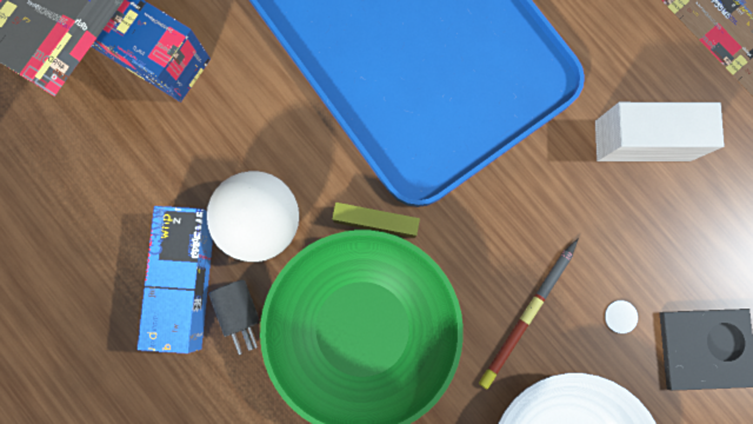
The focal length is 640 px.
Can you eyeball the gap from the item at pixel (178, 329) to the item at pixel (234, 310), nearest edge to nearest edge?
roughly 0.5 cm
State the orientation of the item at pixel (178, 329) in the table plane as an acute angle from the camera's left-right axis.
roughly 86 degrees
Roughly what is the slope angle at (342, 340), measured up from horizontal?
roughly 0 degrees
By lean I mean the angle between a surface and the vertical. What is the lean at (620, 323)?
roughly 90 degrees
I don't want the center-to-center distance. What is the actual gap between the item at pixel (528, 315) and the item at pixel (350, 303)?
roughly 3.8 cm
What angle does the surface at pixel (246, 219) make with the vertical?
roughly 79 degrees
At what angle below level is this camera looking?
roughly 82 degrees
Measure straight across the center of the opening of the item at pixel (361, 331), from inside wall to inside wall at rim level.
roughly 13.7 cm
